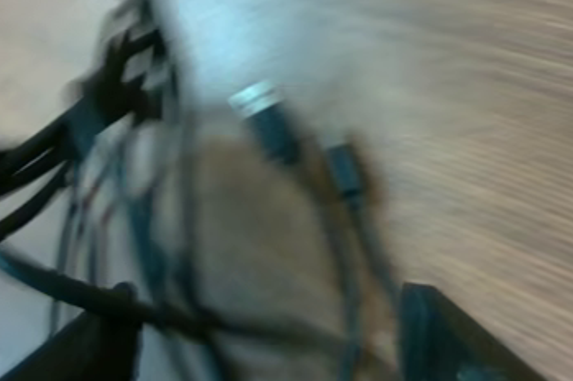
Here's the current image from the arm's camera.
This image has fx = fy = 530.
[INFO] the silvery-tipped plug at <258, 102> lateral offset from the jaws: Left: 9 millimeters.
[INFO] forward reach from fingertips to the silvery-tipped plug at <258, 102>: 121 millimeters.
